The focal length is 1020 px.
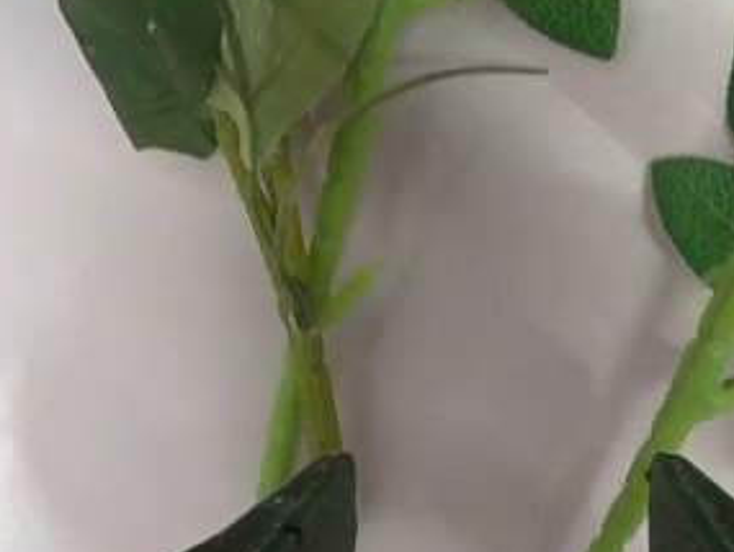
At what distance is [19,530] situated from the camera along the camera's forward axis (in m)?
0.193

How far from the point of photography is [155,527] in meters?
0.189

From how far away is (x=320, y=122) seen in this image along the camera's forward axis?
0.537ft

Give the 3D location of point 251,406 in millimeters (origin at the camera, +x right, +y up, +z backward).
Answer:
(-20, -23, -180)

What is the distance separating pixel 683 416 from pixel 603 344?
0.021 meters

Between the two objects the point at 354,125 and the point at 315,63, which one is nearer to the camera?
the point at 315,63

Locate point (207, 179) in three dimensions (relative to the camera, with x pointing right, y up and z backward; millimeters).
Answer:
(-26, 16, -174)

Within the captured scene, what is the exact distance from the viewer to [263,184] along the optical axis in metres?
0.155

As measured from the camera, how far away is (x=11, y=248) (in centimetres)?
18.3

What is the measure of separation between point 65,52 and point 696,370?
113mm

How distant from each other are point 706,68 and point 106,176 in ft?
0.328

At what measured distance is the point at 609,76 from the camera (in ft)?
0.525

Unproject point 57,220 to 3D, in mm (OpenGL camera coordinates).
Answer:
(-51, 9, -180)

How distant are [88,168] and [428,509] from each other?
0.269 ft

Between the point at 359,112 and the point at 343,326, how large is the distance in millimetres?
37

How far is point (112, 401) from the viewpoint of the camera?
0.185 meters

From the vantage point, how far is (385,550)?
18.2 centimetres

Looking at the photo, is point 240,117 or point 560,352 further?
point 560,352

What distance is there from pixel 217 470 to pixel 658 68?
10.2cm

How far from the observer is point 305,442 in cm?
17.7
